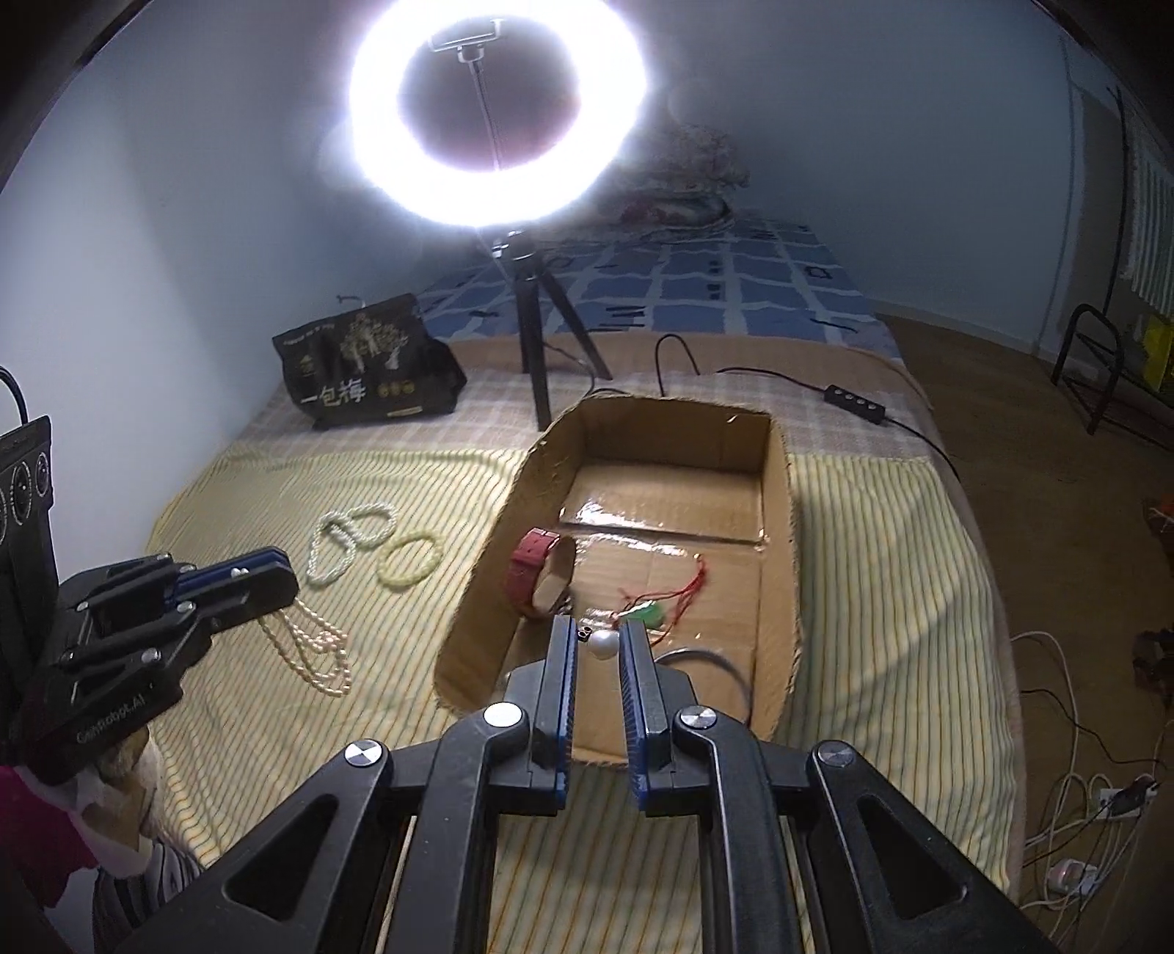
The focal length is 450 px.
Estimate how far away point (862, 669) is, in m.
0.23
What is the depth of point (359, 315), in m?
0.42
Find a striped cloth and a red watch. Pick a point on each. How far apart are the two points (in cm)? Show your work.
Striped cloth: at (899, 677), depth ≈ 22.5 cm
Red watch: at (540, 574), depth ≈ 26.5 cm
Difference in the image plane ≈ 23.7 cm
Depth difference = 26.5 − 22.5 = 4.0 cm
Straight-line distance = √(difference in the image plane² + depth difference²) = √(23.7² + 4.0²) = 24.0 cm
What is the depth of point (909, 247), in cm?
113.4
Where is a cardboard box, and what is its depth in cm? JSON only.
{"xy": [650, 481], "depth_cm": 36.9}
